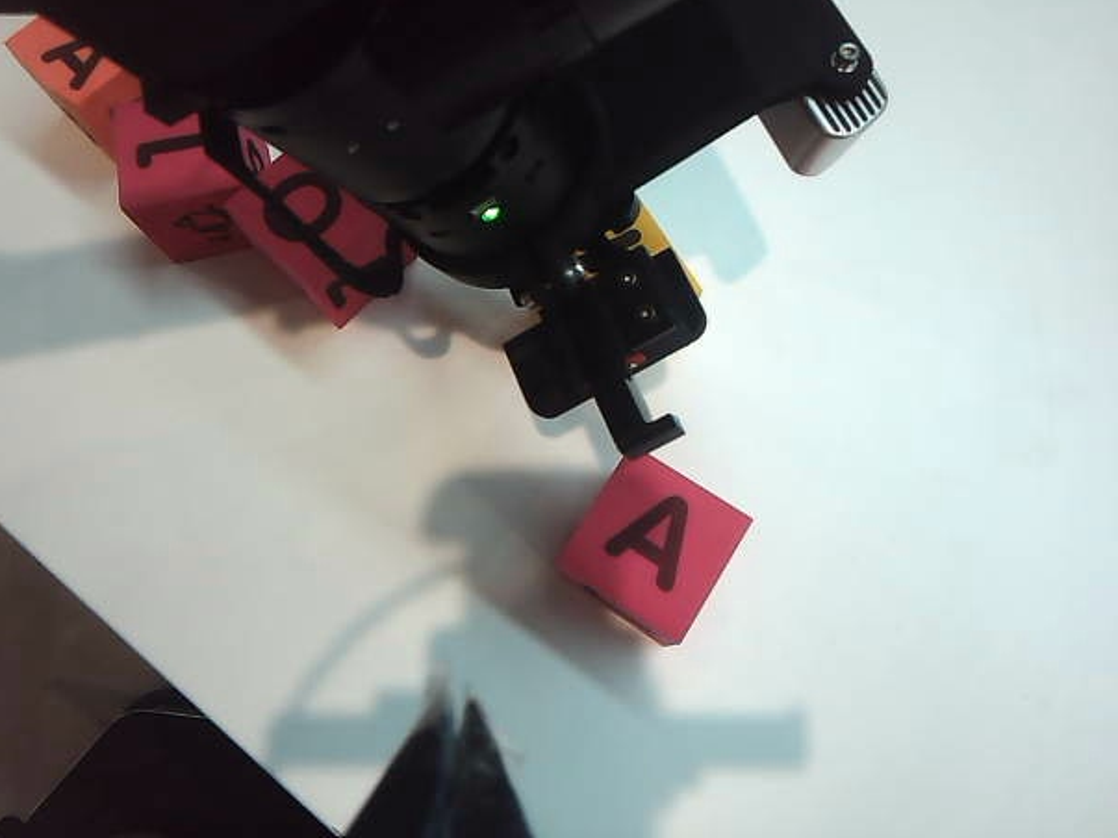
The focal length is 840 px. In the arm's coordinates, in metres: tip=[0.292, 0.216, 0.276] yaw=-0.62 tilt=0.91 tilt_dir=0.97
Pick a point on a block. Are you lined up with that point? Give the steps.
Block: at (657, 545)
Where the gripper would land, going straight down: (530, 713)
Offset right in the picture ≈ 0.045 m
Offset up in the picture ≈ 0.056 m
Picture right, in the arm's axes = (cos(yaw), sin(yaw)) = (cos(-0.62), sin(-0.62)) = (0.814, -0.581)
Picture up, in the arm's axes = (-sin(yaw), cos(yaw)) = (0.581, 0.814)
Move = offset right × picture right + offset up × picture up = 0.045 × (0.814, -0.581) + 0.056 × (0.581, 0.814) = (0.069, 0.019) m
New position = tip + move = (0.292, 0.216) + (0.069, 0.019) = (0.361, 0.235) m
Distance to move = √(0.069² + 0.019²) = 0.072 m
Lined up (within 0.02 m)? 0.072 ≥ 0.02, so no
